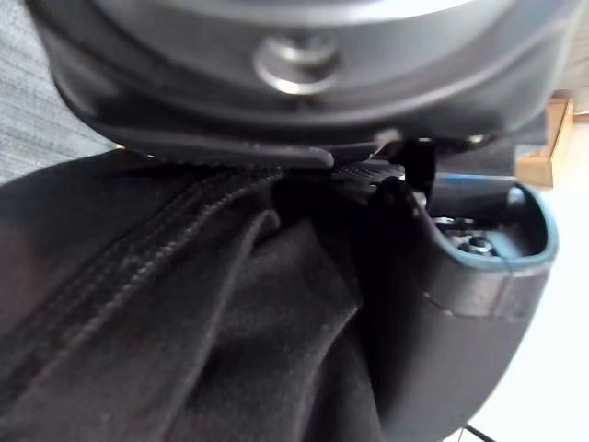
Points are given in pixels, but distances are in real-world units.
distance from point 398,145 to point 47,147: 25 inches
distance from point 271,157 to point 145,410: 2 inches
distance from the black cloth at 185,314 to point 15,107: 24 inches
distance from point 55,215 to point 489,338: 4 inches
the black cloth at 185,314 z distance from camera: 2 inches
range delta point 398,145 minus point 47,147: -15 inches
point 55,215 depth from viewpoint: 2 inches
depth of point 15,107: 17 inches
